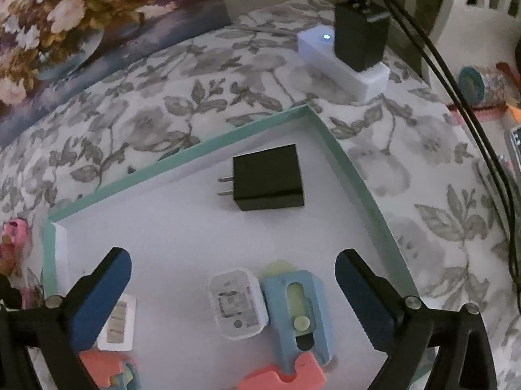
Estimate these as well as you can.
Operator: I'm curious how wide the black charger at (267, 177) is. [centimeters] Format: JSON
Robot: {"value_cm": 5.0}
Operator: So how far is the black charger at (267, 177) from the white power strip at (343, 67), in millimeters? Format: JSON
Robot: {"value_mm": 150}
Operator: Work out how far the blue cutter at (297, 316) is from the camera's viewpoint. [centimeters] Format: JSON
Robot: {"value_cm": 13.6}
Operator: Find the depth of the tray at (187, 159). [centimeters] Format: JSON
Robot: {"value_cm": 21.5}
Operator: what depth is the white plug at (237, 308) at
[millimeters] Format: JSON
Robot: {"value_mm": 125}
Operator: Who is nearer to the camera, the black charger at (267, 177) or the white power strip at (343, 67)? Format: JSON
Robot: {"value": "black charger"}
